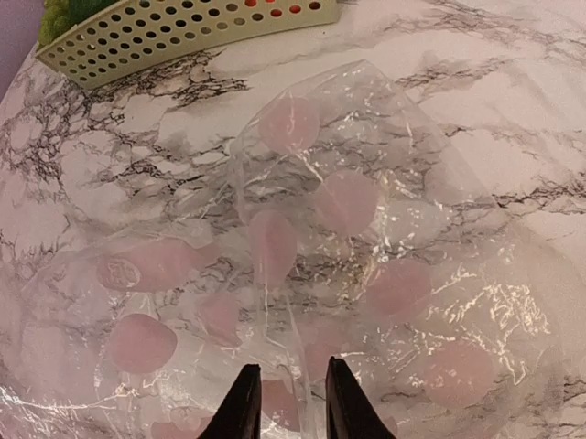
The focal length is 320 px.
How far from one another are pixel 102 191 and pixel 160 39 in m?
0.137

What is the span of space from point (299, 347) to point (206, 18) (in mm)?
238

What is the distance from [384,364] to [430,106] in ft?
0.509

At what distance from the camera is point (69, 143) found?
0.267 metres

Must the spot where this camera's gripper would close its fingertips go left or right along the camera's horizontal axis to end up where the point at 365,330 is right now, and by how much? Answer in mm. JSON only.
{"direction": "right", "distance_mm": 39}

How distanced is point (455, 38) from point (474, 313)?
192mm

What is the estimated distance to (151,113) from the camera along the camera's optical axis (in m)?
0.239

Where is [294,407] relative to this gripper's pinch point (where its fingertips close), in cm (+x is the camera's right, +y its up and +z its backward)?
(0.2, -5.1, -5.5)

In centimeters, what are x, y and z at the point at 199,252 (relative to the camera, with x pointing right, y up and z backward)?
(-5.4, -2.2, -19.0)

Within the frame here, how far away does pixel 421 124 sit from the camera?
17.6cm

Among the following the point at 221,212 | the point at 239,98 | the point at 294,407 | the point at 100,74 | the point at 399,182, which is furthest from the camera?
the point at 100,74

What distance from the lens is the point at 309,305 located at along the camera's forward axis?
16.3cm

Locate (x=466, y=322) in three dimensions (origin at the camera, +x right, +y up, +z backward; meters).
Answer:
(0.094, -0.055, -0.139)

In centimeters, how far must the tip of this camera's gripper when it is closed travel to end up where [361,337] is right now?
6.9

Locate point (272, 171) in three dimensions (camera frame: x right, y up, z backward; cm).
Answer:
(-0.8, 2.8, -19.2)

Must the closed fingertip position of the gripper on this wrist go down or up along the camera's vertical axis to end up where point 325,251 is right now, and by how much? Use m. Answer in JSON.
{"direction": "up", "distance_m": 0.032}

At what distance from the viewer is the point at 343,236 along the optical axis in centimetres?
16.9

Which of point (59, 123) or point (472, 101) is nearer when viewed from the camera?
point (472, 101)

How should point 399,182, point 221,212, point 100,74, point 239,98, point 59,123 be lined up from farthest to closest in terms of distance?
1. point 59,123
2. point 100,74
3. point 239,98
4. point 221,212
5. point 399,182

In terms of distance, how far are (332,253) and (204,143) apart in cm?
11.9

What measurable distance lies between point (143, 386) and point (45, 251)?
6.46 inches

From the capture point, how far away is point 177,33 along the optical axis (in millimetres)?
218

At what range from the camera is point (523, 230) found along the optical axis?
143 mm

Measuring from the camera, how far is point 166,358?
0.576 ft

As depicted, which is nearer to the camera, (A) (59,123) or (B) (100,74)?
(B) (100,74)

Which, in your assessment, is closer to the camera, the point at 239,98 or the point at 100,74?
the point at 239,98

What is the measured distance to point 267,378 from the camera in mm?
157
